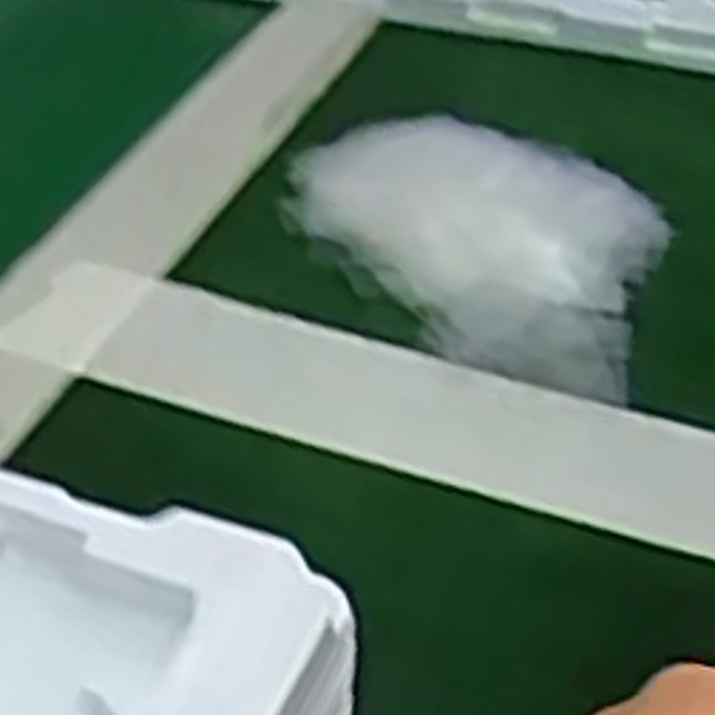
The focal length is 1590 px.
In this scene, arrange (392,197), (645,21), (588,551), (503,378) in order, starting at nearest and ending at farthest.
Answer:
(588,551) < (503,378) < (392,197) < (645,21)

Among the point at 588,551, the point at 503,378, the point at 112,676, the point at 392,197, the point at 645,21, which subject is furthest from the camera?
the point at 645,21

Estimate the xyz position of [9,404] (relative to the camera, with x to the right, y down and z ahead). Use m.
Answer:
(-0.096, 0.013, 0.441)

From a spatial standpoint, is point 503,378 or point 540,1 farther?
point 540,1

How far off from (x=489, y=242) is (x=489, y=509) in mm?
118

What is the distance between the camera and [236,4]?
65.3 centimetres

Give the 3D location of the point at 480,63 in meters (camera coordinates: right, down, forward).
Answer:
(0.050, -0.118, 0.643)

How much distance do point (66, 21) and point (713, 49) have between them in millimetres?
256

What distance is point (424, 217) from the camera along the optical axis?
1.699ft

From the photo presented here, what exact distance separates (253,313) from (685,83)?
22.9 cm

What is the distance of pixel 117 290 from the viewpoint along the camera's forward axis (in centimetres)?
48.6

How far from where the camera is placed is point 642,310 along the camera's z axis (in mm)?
492

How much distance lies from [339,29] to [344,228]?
159mm

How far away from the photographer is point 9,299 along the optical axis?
0.482m

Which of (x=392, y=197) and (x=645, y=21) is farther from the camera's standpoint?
(x=645, y=21)

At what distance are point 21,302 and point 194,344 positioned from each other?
0.054 m

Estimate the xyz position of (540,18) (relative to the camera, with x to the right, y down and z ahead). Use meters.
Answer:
(0.073, -0.135, 0.641)

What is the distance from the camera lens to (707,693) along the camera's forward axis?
0.815 ft

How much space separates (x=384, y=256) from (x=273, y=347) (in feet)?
0.179

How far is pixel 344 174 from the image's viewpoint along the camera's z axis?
21.18 inches

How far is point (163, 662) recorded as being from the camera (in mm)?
307

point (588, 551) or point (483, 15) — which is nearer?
point (588, 551)

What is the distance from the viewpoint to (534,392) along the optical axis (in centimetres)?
46.3
